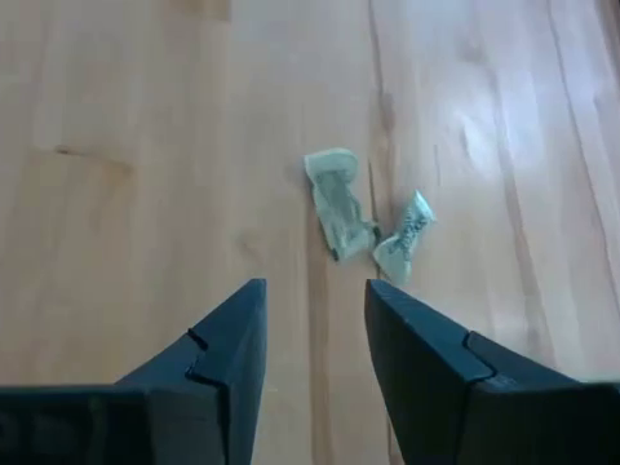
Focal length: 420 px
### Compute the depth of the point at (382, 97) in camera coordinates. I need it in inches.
I'd estimate 10.8 in.

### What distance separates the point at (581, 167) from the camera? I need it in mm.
Roughly 362 mm.

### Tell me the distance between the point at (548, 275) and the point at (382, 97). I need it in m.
About 0.172 m, straight-line.

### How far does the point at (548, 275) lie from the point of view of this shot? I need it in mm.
306 mm, roughly.

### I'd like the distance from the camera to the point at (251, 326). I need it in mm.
About 78 mm from the camera.

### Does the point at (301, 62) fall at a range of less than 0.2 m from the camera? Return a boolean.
false

